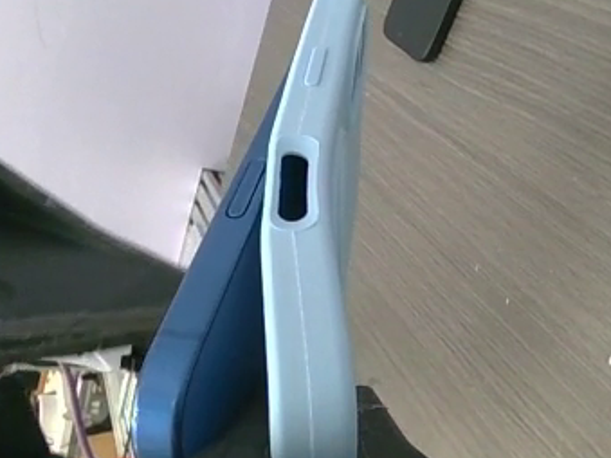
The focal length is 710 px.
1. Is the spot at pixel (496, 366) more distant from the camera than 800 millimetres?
No
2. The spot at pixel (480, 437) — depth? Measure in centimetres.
Maybe 39.9 centimetres.
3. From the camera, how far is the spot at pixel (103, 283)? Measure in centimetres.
It's about 13.6 centimetres away.
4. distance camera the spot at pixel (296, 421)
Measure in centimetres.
It's 9.1 centimetres away.
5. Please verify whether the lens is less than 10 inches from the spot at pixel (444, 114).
No
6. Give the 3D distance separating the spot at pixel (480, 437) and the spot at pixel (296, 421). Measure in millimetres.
About 339 millimetres, straight-line.
